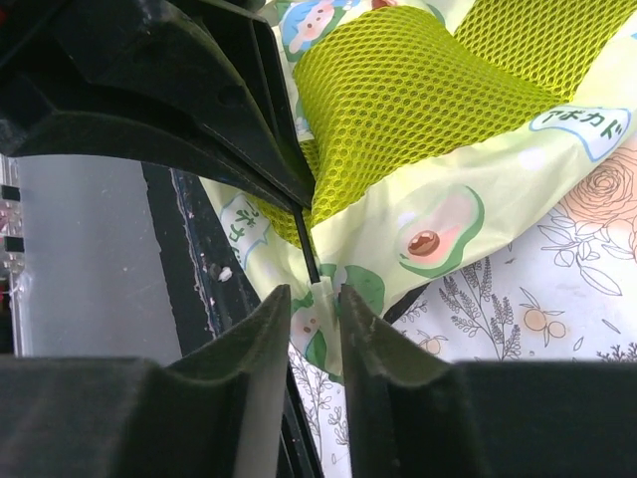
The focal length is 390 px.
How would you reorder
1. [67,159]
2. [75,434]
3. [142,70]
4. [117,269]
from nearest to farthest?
[75,434] → [142,70] → [117,269] → [67,159]

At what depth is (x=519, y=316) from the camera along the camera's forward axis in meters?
0.215

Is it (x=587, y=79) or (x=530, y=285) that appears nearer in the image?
(x=587, y=79)

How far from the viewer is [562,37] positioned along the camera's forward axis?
190mm

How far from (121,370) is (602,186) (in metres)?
0.233

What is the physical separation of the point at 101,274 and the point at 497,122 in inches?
19.72

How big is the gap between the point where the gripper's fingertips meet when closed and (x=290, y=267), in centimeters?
2.4

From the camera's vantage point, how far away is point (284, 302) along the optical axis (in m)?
0.125

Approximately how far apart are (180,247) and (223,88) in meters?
0.321

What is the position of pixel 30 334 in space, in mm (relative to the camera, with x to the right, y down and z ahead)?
(-479, 150, 641)

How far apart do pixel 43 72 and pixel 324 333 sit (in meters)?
0.117

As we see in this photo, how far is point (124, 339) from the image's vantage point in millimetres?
456

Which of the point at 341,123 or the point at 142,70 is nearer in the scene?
the point at 142,70

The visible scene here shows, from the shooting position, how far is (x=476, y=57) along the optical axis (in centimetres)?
19.5

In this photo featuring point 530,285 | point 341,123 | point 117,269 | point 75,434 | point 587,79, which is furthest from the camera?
point 117,269

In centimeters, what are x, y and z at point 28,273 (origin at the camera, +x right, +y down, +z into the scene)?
(-50.3, 5.2, 66.9)

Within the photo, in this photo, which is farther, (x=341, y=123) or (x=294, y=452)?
(x=294, y=452)

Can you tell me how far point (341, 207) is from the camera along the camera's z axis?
16.0 centimetres

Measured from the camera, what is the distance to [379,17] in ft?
0.574

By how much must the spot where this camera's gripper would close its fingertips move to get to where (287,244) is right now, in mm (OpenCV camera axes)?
(-13, -19, 23)

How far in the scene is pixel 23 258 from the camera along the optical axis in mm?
687

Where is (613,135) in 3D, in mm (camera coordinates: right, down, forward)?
(123, -45, 161)

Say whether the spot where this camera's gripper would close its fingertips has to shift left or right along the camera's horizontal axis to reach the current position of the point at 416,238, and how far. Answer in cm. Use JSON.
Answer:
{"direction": "right", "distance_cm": 4.4}

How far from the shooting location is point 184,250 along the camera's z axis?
399 mm

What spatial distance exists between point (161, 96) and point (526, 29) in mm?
193

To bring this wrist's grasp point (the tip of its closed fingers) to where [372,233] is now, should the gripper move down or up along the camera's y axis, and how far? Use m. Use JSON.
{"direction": "up", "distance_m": 0.023}

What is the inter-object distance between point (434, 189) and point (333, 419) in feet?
0.621
